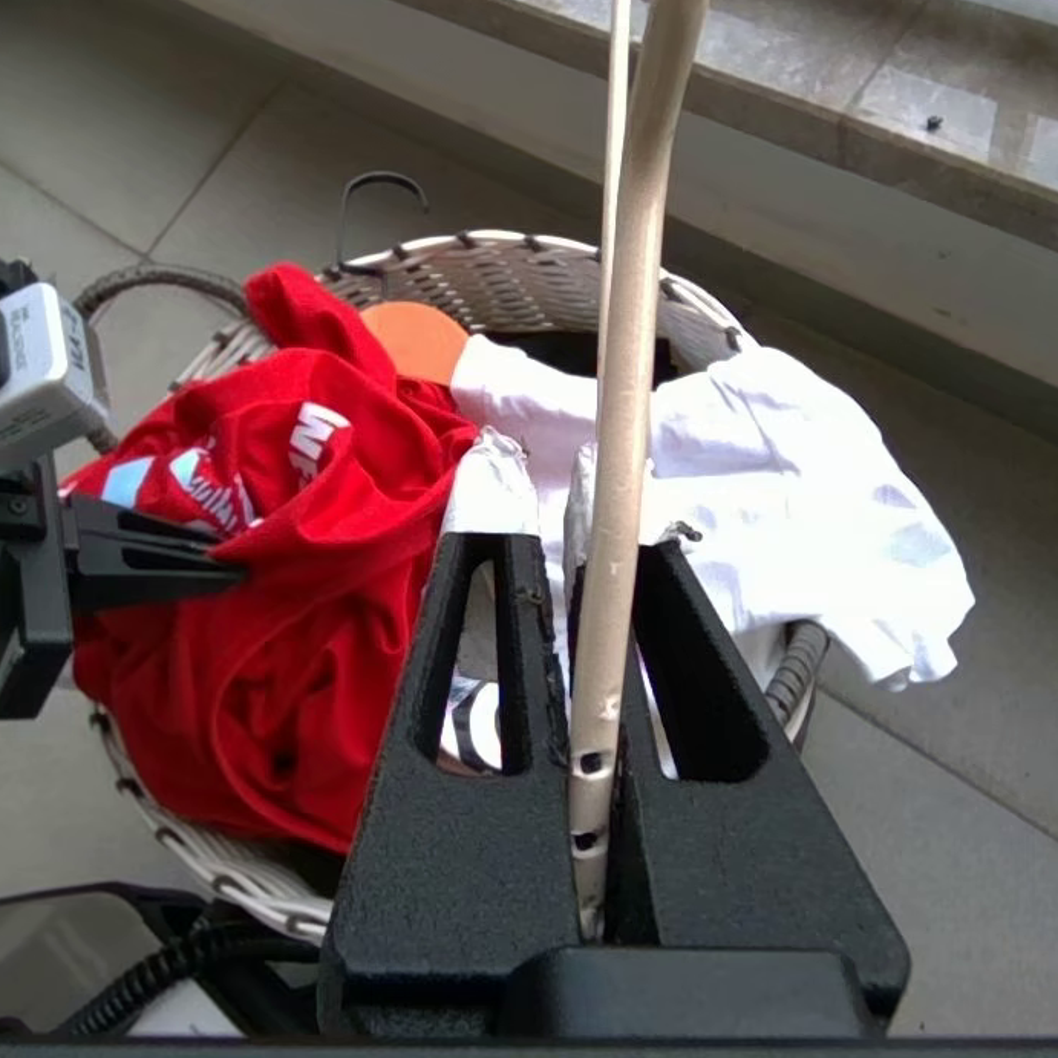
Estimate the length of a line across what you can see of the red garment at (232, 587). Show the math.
Actual size ≈ 24.6 cm
Edges: (166, 806), (323, 290)
Size in pixels = sqrt((323 - 166)^2 + (806 - 290)^2) = 539 px
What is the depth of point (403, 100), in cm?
89.5
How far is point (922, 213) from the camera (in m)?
0.551
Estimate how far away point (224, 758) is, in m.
0.411
